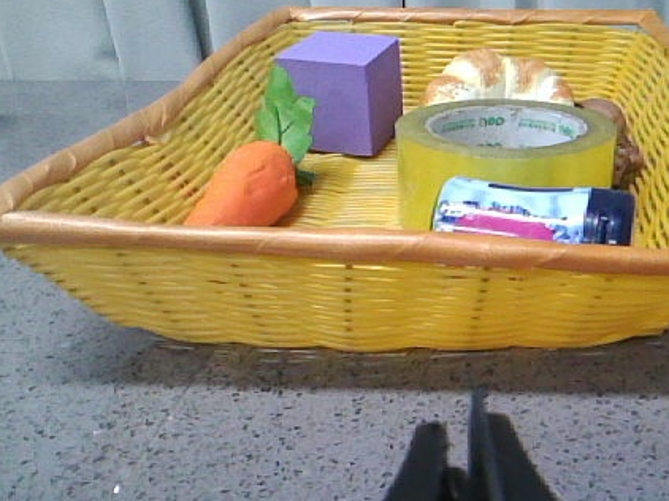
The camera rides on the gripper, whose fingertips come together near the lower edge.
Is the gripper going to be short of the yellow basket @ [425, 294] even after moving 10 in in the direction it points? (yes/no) no
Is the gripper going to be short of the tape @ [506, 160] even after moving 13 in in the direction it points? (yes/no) no
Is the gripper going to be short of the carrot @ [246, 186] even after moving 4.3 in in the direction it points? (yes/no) yes
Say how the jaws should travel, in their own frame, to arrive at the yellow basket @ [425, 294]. left: 0.5 in, down: 1.2 in, forward: 5.8 in
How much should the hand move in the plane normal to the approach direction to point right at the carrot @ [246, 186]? left: 4.0 in, down: 1.0 in
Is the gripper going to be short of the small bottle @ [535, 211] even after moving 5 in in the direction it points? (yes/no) yes
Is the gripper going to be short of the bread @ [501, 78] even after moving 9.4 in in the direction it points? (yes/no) yes
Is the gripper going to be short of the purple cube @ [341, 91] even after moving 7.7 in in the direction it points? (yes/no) yes
